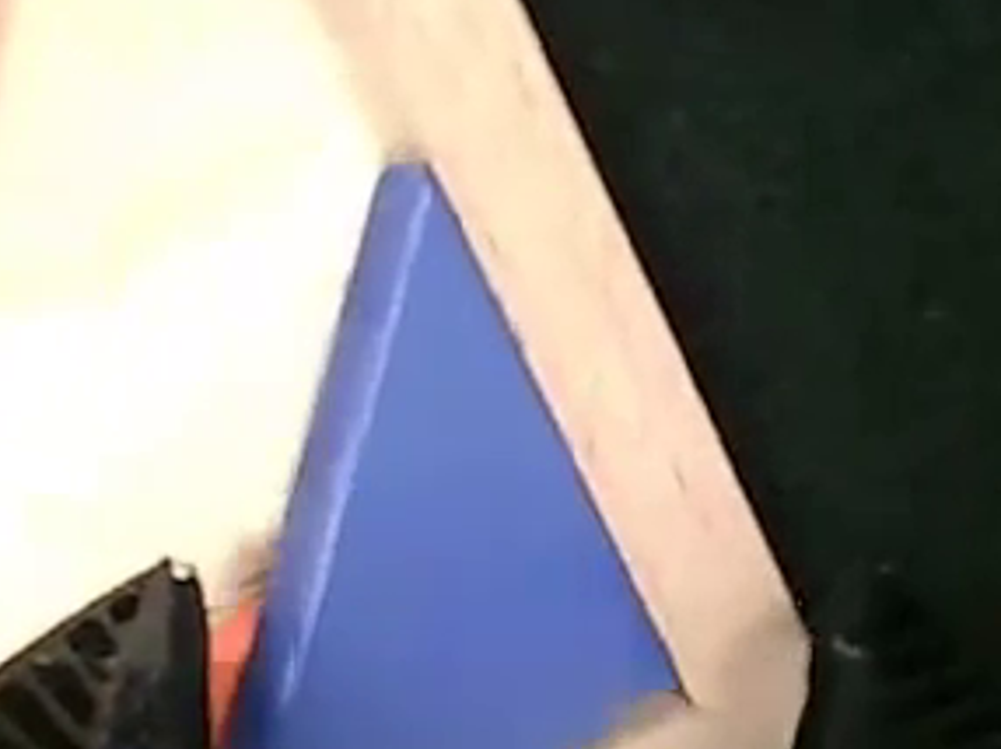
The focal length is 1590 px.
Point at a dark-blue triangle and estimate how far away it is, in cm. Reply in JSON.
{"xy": [456, 631], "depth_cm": 12.7}
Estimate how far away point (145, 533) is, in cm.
13.0
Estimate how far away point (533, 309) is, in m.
0.12
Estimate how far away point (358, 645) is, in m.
0.13
